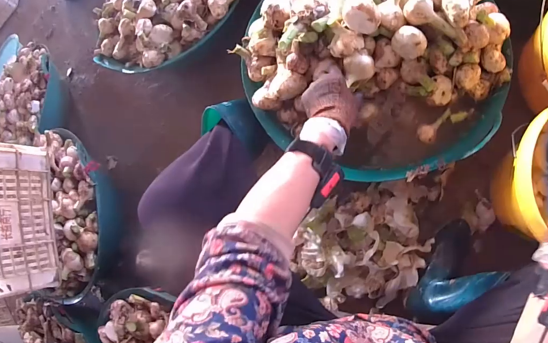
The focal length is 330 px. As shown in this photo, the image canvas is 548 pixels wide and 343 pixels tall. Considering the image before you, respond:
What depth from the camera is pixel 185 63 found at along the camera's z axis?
985 millimetres

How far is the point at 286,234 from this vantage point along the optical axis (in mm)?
364

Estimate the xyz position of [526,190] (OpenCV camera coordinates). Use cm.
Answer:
(37.7, 4.1, 39.5)

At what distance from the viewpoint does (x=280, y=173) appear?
38.9 cm

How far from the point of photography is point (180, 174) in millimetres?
484

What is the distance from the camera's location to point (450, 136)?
539mm

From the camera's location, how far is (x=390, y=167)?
1.903 feet

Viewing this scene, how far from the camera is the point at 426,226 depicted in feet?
2.277

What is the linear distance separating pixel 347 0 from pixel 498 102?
1.113 ft

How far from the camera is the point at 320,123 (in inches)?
17.20

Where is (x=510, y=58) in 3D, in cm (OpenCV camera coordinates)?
(44.5, -20.7, 48.4)

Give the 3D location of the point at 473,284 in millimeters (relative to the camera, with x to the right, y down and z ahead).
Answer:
(347, 217, 494)

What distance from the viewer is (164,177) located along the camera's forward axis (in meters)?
0.477
